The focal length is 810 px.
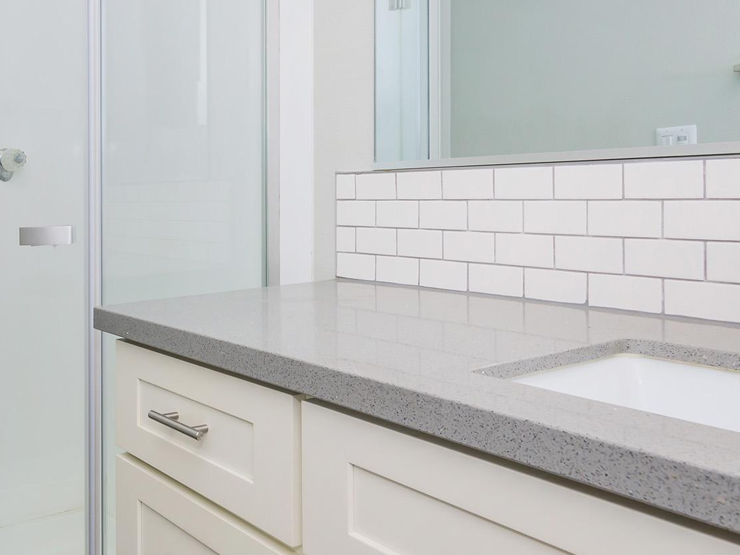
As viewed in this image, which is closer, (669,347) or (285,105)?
(669,347)

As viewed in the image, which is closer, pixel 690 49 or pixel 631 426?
pixel 631 426

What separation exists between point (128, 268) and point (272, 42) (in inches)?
23.5

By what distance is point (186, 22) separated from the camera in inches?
63.0

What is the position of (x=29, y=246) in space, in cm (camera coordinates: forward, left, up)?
(168, 75, 7)

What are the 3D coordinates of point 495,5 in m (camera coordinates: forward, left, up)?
(1.37, -0.20, 0.46)

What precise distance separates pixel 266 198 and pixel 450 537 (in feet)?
3.71

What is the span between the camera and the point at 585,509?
62 centimetres

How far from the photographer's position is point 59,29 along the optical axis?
61.2 inches

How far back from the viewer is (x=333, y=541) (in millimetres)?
825

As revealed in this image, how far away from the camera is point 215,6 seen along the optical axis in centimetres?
165

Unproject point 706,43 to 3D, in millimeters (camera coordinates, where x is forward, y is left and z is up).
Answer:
(1121, -432, 309)

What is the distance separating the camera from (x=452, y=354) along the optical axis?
0.88 meters

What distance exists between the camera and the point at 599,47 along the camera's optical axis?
1.24 m

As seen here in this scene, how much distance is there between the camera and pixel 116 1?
149cm

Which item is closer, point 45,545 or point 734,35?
point 734,35

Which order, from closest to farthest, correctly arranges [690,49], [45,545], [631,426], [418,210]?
[631,426] < [690,49] < [418,210] < [45,545]

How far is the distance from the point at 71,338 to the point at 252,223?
1.47 ft

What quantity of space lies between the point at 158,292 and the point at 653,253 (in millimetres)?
895

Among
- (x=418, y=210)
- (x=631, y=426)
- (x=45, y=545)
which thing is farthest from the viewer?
(x=45, y=545)

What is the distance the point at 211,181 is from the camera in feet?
5.45

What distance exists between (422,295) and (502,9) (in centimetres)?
49

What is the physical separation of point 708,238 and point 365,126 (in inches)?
27.2
